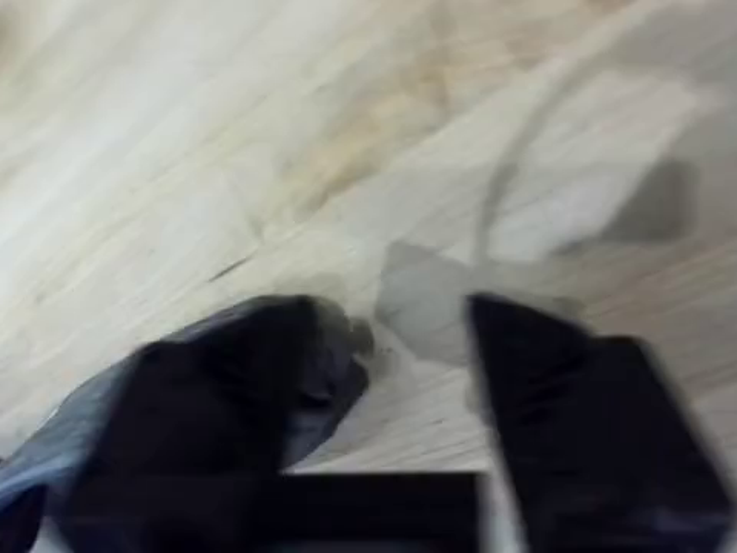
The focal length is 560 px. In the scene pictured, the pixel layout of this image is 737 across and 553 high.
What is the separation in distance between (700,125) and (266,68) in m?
0.192

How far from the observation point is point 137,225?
33.7 centimetres

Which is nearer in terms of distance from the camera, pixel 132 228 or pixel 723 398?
pixel 723 398

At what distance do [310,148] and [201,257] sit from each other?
0.310ft

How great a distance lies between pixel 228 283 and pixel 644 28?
228mm

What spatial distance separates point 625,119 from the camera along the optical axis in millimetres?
202

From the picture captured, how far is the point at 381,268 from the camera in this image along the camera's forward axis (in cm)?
26.2

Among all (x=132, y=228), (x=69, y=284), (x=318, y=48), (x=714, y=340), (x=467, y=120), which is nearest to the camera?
(x=714, y=340)

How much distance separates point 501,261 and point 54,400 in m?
0.340

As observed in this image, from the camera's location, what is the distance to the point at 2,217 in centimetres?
40.2

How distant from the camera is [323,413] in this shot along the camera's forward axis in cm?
26.9

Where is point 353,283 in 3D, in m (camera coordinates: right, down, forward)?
(-0.007, 0.003, 0.270)

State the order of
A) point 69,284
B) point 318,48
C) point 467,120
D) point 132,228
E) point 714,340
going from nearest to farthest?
1. point 714,340
2. point 467,120
3. point 318,48
4. point 132,228
5. point 69,284

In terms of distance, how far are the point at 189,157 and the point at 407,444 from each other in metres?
0.191

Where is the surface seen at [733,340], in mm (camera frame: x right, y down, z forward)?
(131, 23, 197)

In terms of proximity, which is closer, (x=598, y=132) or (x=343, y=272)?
(x=598, y=132)

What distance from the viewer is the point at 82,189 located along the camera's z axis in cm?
35.6

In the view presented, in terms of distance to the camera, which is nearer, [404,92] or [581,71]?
[581,71]

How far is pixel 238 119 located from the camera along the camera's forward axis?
28.8 cm

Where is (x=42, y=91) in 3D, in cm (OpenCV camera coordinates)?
(-20.6, -11.7, 36.0)

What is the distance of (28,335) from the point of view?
0.410m

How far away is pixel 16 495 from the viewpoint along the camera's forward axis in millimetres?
304

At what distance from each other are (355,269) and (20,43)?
0.276 meters
